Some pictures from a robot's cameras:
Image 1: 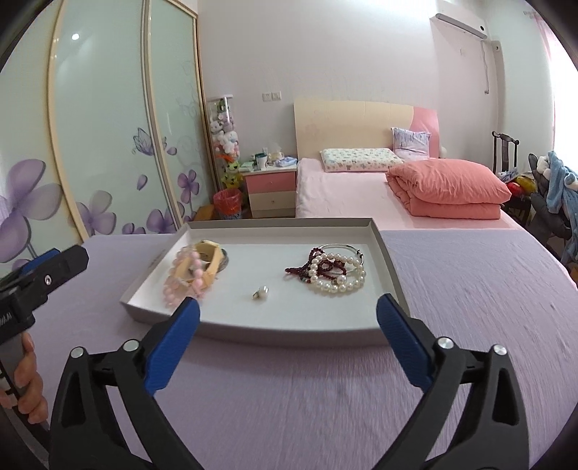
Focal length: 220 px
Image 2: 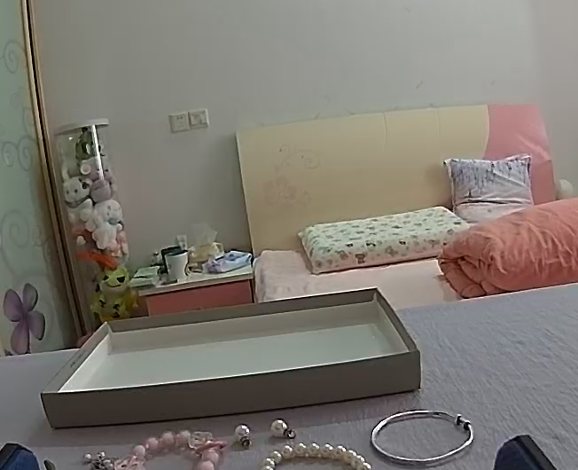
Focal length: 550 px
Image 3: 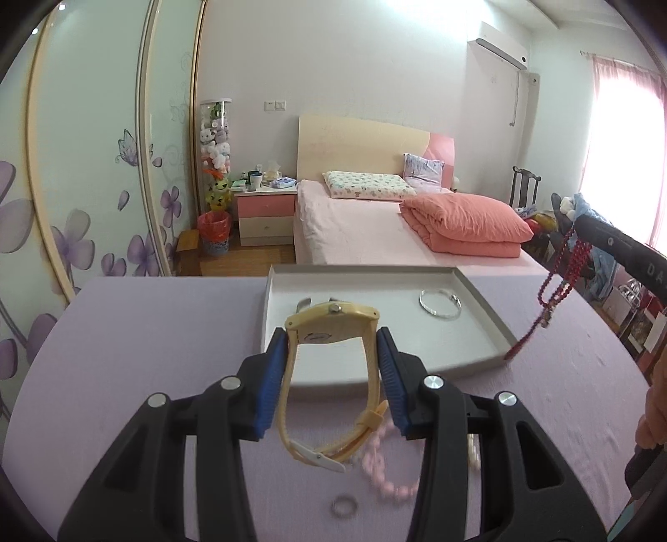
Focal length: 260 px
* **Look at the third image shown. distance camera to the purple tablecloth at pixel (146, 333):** 274 mm
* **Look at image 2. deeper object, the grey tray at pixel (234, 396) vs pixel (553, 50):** pixel (553, 50)
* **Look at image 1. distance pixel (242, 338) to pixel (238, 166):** 1982 mm
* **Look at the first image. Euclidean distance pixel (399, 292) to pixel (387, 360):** 72 mm
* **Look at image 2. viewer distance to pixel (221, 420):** 409 mm
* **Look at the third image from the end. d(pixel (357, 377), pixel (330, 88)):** 2178 mm
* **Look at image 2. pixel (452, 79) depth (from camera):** 2441 mm
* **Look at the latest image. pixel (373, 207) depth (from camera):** 1656 mm
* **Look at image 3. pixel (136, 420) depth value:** 48 mm
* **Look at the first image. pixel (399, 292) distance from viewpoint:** 204 mm
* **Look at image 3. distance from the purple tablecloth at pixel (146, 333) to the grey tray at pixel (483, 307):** 497 mm
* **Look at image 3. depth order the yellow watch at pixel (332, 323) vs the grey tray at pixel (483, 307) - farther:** the grey tray
